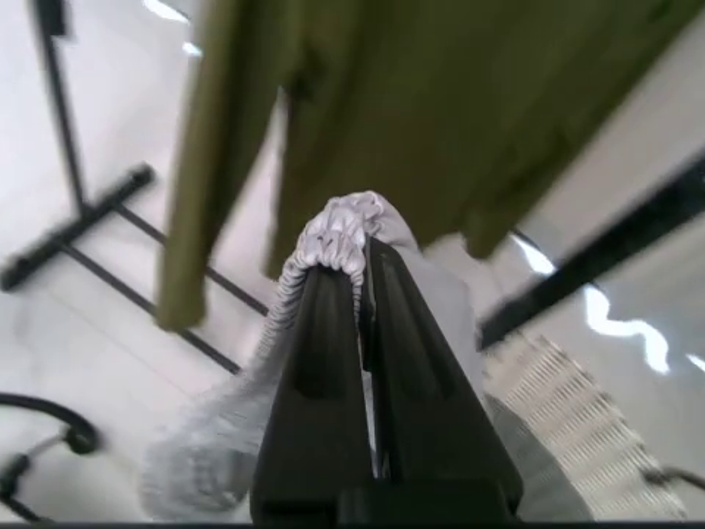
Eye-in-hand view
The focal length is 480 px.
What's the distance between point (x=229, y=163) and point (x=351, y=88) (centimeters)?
13.6 cm

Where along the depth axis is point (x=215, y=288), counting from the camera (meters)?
1.018 m

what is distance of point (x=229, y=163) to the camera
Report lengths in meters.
0.464 m

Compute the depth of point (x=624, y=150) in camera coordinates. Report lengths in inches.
43.9 in

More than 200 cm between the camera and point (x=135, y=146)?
no

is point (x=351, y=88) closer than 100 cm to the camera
yes

